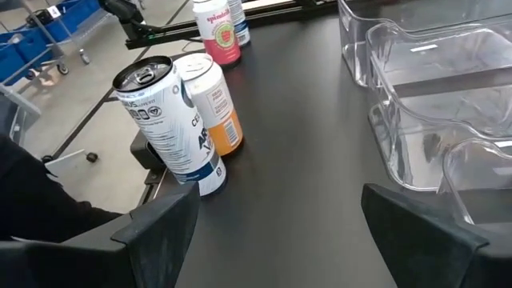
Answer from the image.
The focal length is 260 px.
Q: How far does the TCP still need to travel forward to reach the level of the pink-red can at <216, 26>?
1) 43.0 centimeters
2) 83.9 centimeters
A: 1
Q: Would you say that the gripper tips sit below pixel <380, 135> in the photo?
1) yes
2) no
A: 1
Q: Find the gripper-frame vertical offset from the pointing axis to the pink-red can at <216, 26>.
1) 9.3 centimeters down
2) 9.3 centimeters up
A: 2
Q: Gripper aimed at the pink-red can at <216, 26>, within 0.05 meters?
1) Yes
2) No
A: 2
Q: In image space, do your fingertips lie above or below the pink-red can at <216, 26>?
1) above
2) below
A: 2
